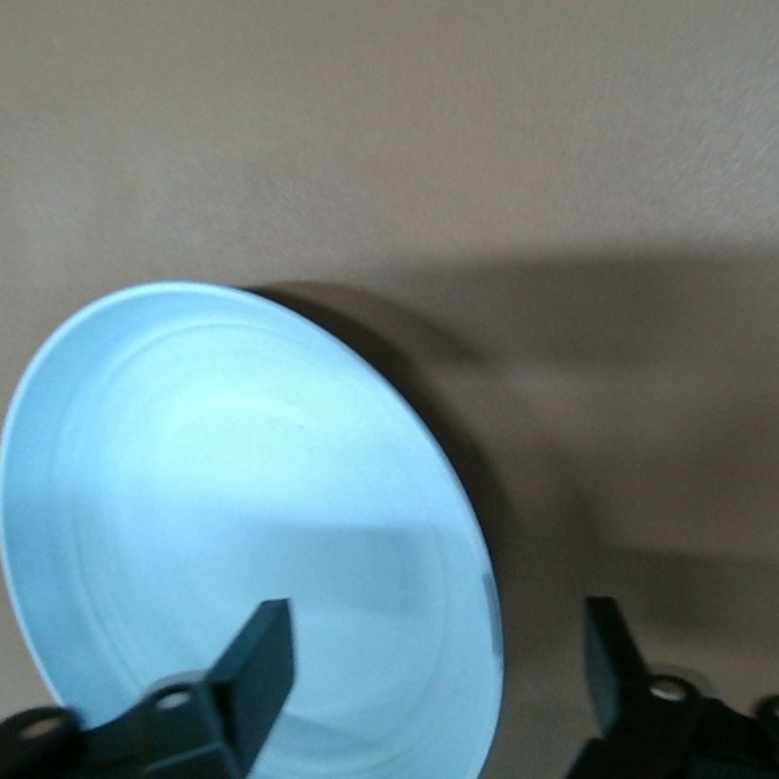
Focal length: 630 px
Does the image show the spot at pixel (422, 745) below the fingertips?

yes

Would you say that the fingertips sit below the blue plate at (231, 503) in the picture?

yes

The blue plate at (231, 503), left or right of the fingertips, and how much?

8.0 centimetres to the left

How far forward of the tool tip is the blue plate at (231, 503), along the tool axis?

6.8 centimetres

